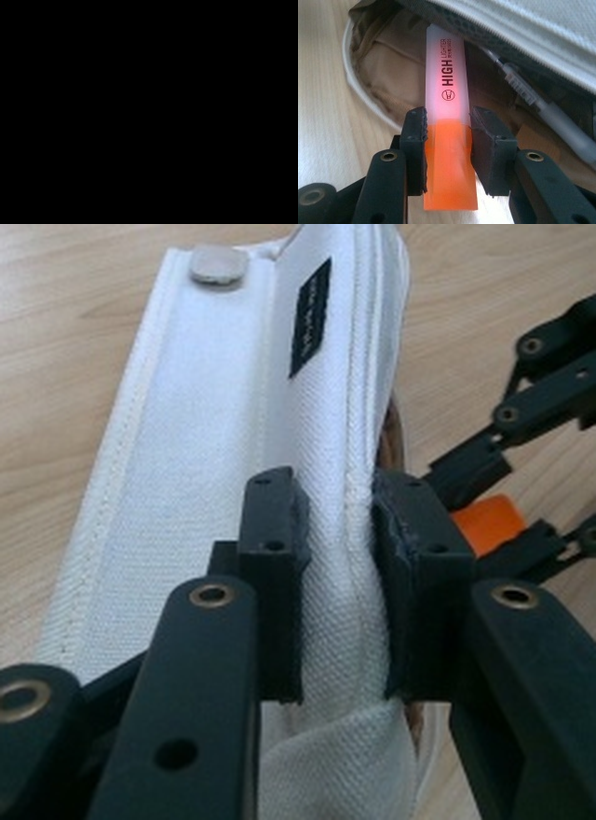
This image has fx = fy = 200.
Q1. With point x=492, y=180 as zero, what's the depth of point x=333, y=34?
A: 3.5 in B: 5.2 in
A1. A

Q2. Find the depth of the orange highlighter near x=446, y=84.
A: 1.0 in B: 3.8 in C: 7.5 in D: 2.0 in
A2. B

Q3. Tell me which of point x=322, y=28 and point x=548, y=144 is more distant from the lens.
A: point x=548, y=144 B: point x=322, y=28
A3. B

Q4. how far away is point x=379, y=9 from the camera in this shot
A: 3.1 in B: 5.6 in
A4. B

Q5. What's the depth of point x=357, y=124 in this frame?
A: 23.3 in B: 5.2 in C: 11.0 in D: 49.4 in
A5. B

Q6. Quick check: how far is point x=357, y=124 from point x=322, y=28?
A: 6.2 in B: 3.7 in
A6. B

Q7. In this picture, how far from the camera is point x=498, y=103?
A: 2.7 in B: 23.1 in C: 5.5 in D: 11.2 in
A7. C

